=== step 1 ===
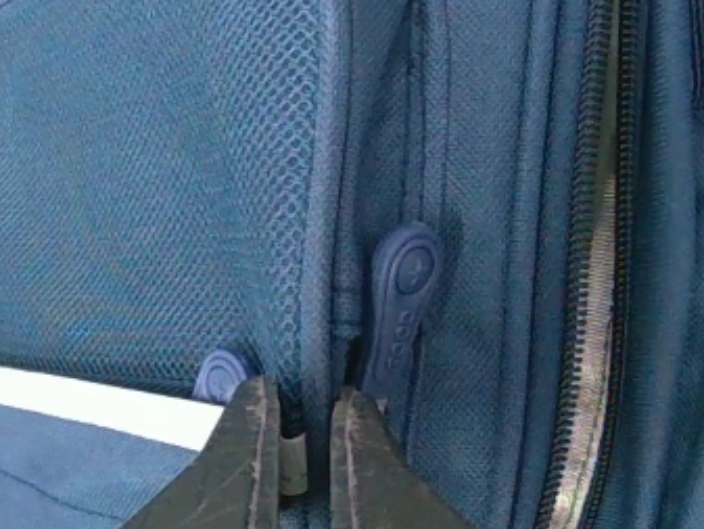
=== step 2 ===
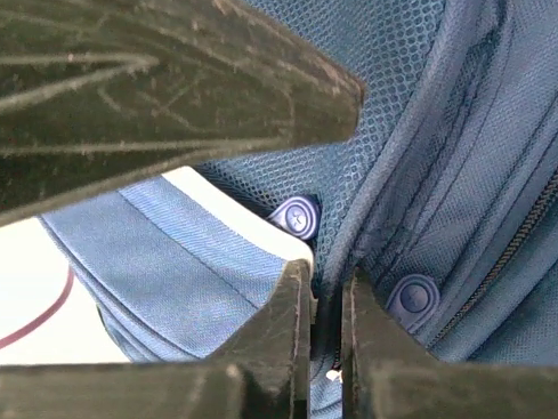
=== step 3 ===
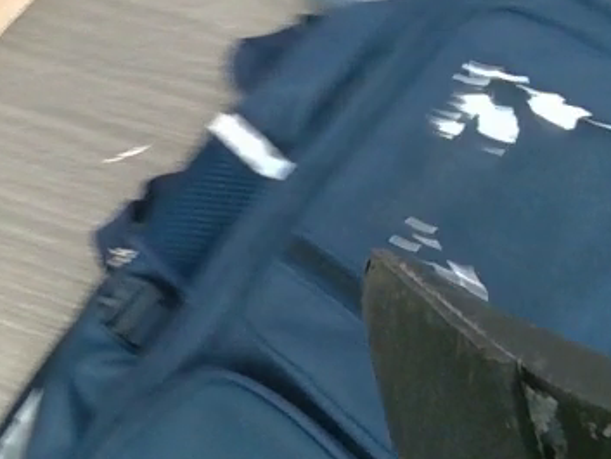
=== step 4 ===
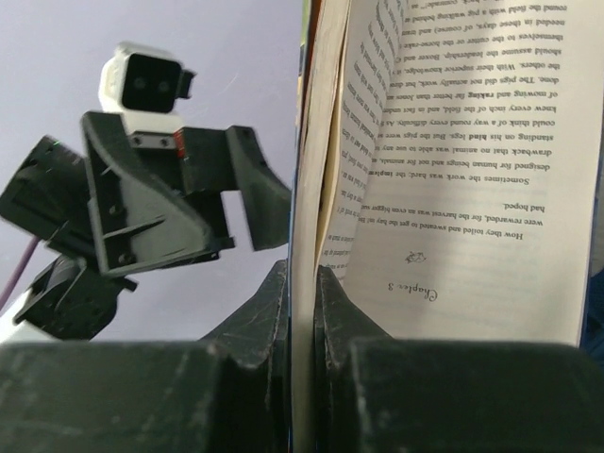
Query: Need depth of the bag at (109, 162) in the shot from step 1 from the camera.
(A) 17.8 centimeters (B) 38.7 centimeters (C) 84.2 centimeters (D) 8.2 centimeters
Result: (A)
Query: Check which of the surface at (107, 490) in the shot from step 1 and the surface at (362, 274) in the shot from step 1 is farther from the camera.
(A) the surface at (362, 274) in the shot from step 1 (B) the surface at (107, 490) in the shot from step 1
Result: (B)
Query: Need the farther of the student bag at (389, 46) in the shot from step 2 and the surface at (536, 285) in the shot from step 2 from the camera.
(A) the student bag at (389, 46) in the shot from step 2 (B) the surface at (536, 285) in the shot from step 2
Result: (B)
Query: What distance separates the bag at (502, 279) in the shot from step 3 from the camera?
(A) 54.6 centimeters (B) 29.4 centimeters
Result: (B)
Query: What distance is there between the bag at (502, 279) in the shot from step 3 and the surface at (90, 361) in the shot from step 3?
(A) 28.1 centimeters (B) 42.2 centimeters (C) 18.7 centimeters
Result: (C)
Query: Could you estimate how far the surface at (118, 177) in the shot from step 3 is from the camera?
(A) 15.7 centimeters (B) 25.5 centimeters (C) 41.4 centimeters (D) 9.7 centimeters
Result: (C)
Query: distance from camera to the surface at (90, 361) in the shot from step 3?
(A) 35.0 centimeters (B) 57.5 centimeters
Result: (A)
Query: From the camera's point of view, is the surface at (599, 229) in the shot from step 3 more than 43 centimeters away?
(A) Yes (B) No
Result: (B)
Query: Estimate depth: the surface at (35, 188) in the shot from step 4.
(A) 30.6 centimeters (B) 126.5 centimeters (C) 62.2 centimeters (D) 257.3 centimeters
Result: (A)
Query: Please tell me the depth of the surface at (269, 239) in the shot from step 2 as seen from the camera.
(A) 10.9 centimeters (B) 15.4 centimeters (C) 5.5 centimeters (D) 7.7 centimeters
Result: (B)
